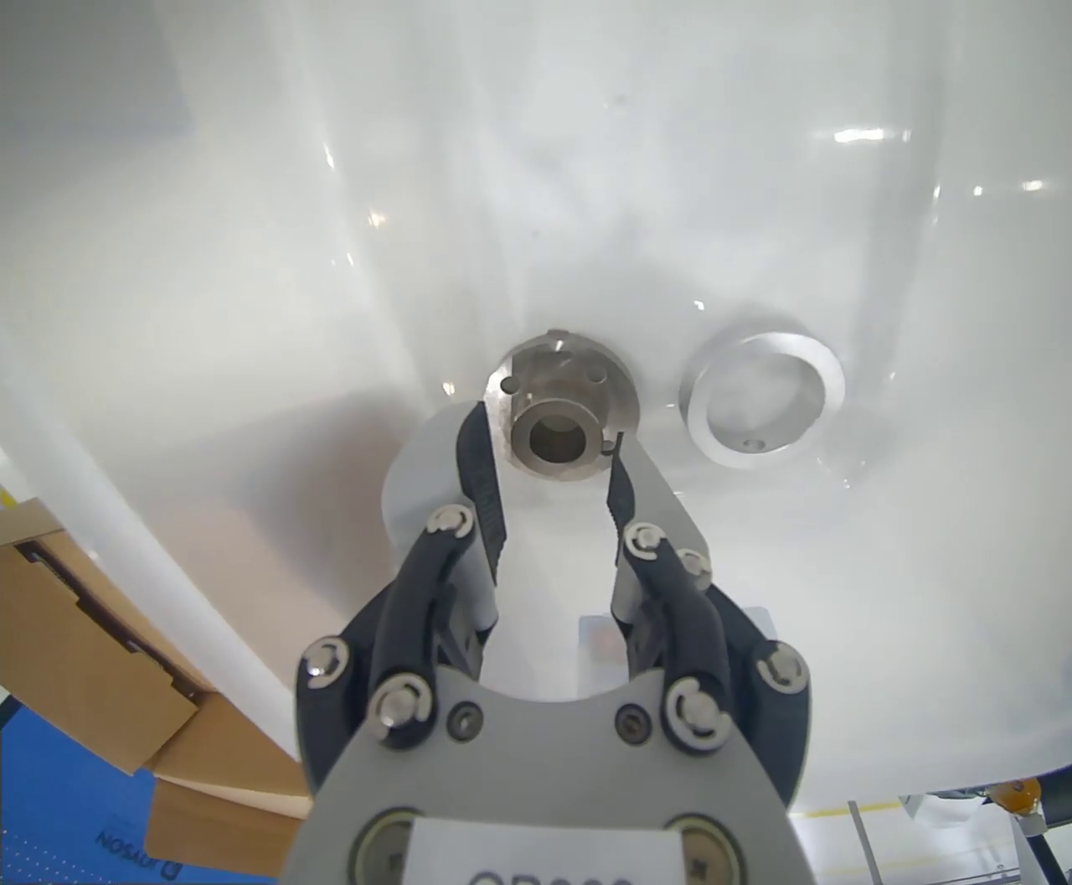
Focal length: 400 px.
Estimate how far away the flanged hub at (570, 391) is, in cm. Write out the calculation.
True size ≈ 5.1 cm
Opposite edges: (516, 468), (603, 345)
Size in pixels = √((603 − 516)² + (468 − 345)²) = 151 px
Distance from the camera = focal length × true size / size in pixels = 400 × 5.1 / 151 = 13.5 cm
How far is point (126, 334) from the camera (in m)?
0.150
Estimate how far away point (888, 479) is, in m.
0.151
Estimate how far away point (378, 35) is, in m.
0.098
